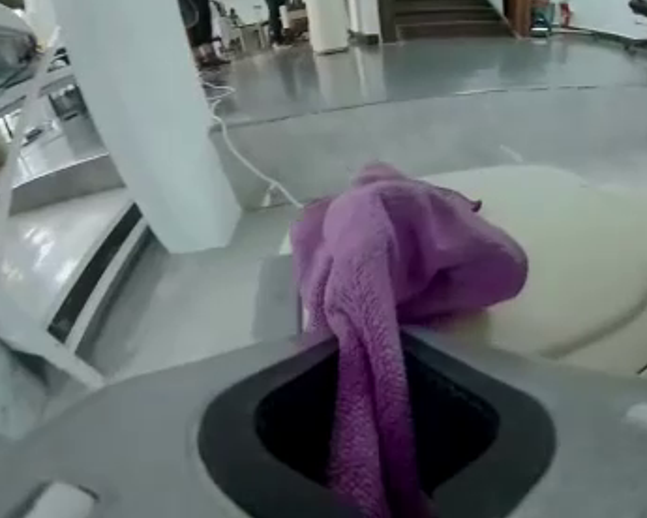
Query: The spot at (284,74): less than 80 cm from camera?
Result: no
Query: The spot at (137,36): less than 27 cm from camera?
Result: no
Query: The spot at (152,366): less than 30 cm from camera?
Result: no
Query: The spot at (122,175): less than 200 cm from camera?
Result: yes
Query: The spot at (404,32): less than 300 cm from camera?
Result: yes
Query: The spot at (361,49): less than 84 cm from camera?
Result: no
